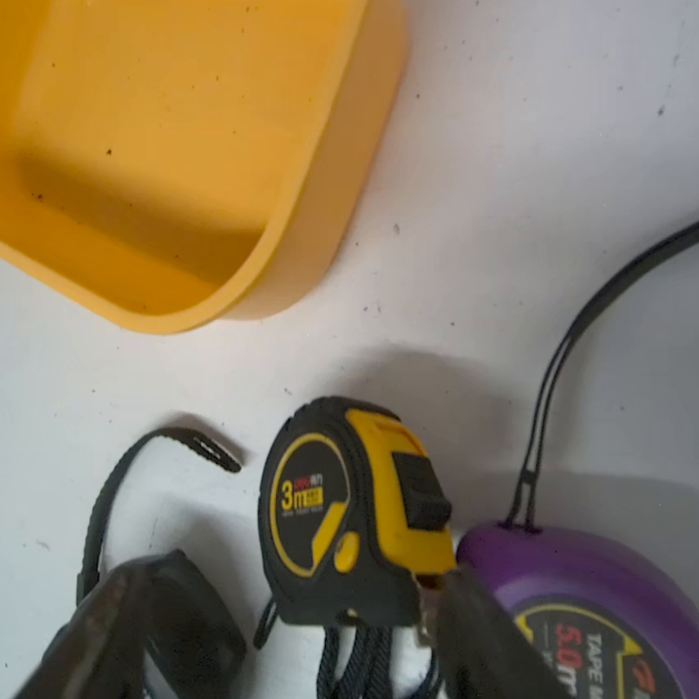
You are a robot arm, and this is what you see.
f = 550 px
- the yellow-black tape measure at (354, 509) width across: 2.2 inches
